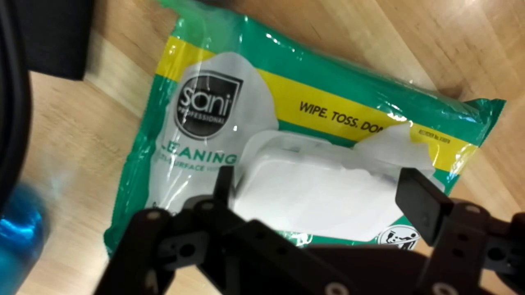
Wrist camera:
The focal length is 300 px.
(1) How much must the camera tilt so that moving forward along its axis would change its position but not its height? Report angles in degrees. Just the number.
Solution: 64
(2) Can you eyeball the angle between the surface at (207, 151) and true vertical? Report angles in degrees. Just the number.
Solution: 87
